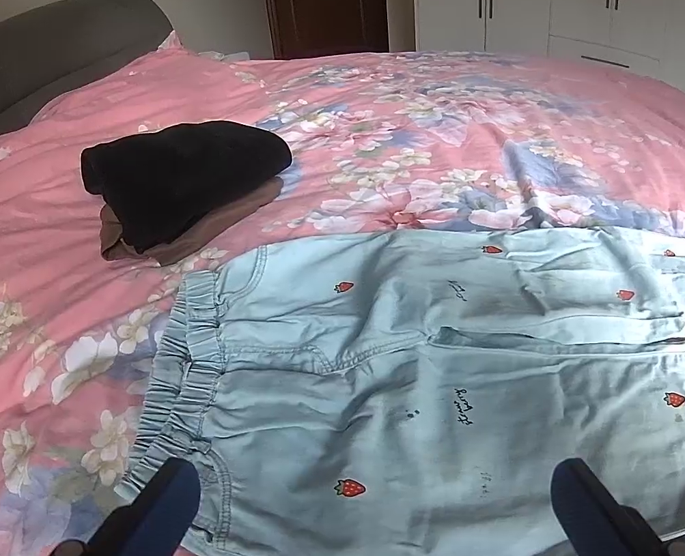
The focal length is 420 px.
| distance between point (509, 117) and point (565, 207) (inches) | 12 |
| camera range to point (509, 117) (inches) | 27 |
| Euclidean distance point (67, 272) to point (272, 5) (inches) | 132 |
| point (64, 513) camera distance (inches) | 9 |
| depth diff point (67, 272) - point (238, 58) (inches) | -52 |
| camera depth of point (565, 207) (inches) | 18 |
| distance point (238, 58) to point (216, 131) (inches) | 61 |
